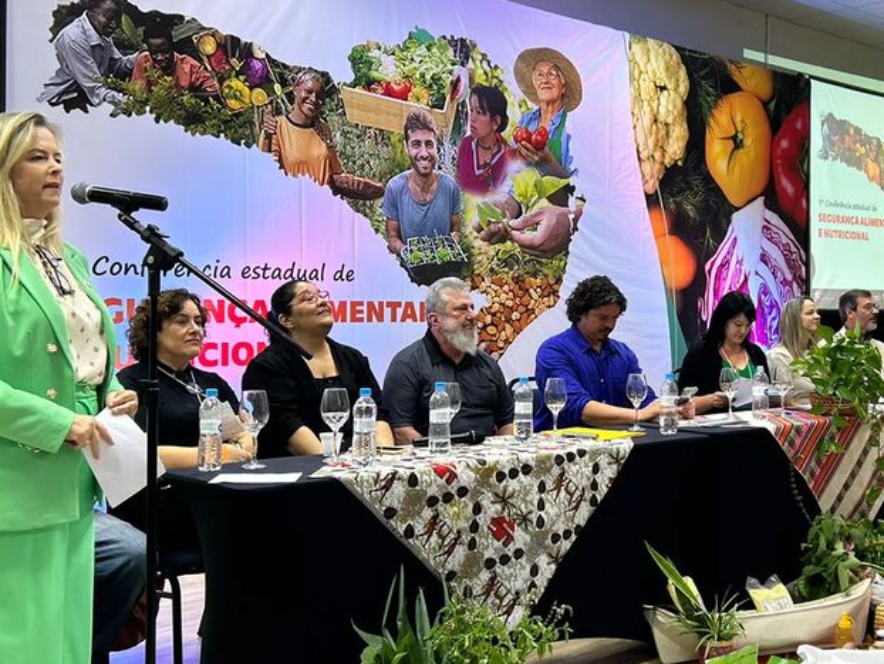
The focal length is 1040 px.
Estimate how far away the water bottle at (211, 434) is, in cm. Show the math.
Edge pixels: (208, 389), (210, 470)
True size ~ 20.7 cm
Size in the image = sqrt((210 - 208)**2 + (470 - 389)**2) = 81 px
Distance from the camera = focal length * true size / size in the image = 1040 * 20.7 / 81 = 265.8 cm
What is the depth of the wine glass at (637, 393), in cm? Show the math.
Edge pixels: (628, 374), (639, 412)
True size ~ 14.3 cm
Size in the image = sqrt((639 - 628)**2 + (412 - 374)**2) = 40 px
Distance from the camera = focal length * true size / size in the image = 1040 * 14.3 / 40 = 371.8 cm
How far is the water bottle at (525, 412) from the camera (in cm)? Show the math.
Edge pixels: (524, 377), (524, 440)
True size ~ 19.0 cm
Size in the image = 440 - 377 = 63 px
Distance from the camera = focal length * true size / size in the image = 1040 * 19.0 / 63 = 313.7 cm
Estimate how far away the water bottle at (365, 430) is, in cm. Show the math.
Edge pixels: (364, 388), (364, 463)
True size ~ 20.1 cm
Size in the image = 463 - 388 = 75 px
Distance from the camera = focal length * true size / size in the image = 1040 * 20.1 / 75 = 278.7 cm
